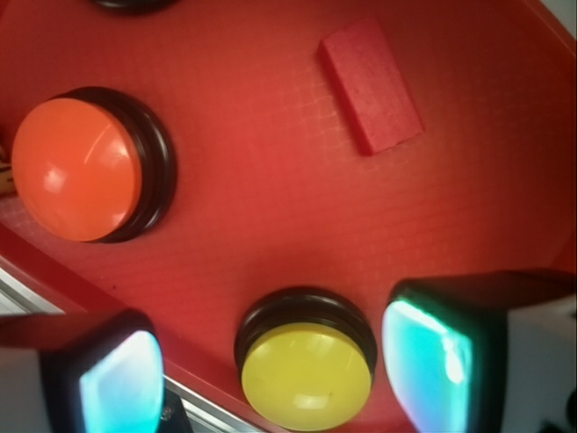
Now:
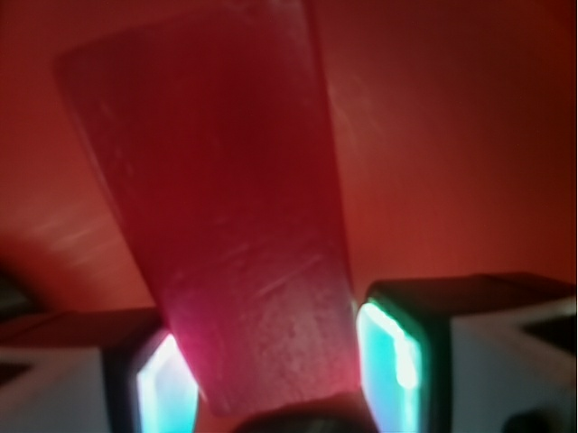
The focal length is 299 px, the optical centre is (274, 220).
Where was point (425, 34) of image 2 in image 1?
[479, 75]
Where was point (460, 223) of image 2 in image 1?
[468, 206]
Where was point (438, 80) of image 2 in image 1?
[479, 105]
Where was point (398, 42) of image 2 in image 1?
[461, 74]
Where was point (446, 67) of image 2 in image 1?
[486, 98]
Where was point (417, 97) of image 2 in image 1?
[463, 111]
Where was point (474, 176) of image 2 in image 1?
[486, 176]
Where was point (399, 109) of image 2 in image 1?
[450, 115]
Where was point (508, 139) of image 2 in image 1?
[513, 158]
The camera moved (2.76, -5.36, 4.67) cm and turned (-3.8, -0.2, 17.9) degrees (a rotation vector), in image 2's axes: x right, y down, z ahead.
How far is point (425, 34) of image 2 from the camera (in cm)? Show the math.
In image 1: (479, 75)
Lens distortion: too large to triangulate
Estimated depth ≈ 9.2 cm
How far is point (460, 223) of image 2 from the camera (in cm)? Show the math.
In image 1: (468, 206)
Lens distortion: too large to triangulate
Estimated depth ≈ 11.5 cm
